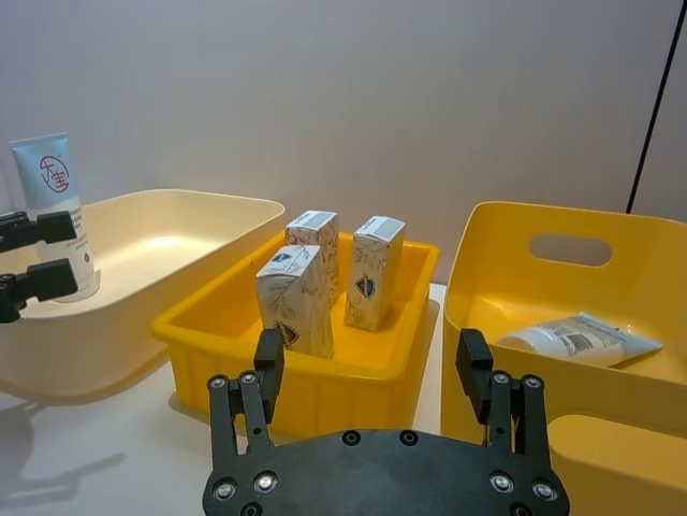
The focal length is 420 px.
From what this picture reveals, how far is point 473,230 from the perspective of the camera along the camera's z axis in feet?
1.371

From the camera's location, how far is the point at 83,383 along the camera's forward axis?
31.7 cm

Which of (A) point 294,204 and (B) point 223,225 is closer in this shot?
(A) point 294,204

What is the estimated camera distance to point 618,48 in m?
0.390

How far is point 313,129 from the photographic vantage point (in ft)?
1.719

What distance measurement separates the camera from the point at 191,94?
22.41 inches

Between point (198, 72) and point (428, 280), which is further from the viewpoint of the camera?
point (198, 72)

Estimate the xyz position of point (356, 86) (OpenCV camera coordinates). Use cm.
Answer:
(1.3, -19.8, 48.6)

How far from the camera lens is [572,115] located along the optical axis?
16.56 inches

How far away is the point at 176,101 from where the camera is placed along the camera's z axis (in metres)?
0.582

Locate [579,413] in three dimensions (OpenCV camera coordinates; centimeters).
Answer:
(10.7, 7.1, 19.1)

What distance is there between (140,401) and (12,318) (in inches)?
5.92

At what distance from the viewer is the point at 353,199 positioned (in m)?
0.539

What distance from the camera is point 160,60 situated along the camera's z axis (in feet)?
1.860

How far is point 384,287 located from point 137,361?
0.223 m

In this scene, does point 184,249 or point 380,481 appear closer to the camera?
point 380,481

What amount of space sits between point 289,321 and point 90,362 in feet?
0.500

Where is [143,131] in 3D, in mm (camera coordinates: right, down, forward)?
(-300, -187, 622)

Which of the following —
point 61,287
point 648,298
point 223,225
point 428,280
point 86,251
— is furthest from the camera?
point 223,225

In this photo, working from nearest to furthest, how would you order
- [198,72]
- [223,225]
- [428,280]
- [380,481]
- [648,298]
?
[380,481], [428,280], [648,298], [198,72], [223,225]

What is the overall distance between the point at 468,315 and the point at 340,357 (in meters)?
0.156

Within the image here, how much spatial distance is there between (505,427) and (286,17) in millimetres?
500

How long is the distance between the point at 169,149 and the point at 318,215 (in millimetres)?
314
